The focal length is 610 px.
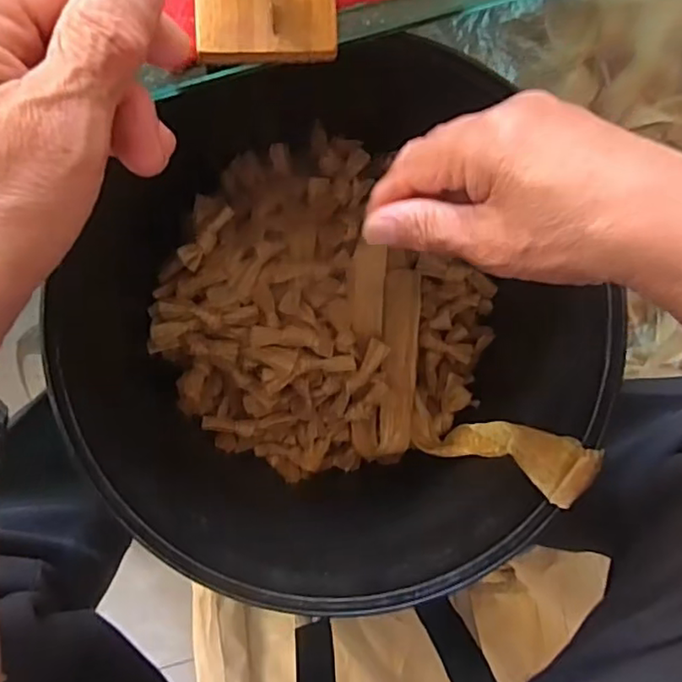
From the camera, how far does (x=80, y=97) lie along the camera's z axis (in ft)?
0.56

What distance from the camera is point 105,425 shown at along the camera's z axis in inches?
18.04

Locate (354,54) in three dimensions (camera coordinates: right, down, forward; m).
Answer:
(0.012, -0.242, 0.517)

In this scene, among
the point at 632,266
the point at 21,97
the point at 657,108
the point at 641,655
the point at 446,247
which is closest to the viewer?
the point at 21,97

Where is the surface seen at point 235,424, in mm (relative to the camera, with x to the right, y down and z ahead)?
(-92, 73, 535)

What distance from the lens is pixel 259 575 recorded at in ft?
1.24

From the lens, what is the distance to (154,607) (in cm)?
76.6

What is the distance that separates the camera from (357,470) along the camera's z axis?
57.2 centimetres

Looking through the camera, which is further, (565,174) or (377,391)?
(377,391)

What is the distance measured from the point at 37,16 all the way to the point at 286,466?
0.43m

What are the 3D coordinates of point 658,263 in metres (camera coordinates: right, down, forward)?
(0.113, -0.027, 0.217)

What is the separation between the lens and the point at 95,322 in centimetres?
45.7

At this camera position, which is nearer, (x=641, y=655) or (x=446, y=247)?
(x=446, y=247)

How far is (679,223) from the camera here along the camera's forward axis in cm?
21.3

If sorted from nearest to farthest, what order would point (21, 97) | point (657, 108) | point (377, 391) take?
point (21, 97), point (377, 391), point (657, 108)

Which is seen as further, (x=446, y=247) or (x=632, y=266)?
(x=446, y=247)

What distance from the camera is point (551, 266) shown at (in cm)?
23.9

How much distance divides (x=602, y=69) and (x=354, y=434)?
1.308ft

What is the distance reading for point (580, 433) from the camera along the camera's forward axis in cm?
36.4

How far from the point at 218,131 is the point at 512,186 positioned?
32.8 cm

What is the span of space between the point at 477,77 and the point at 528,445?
0.22m

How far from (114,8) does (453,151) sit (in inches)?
5.33

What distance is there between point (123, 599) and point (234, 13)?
0.70 meters
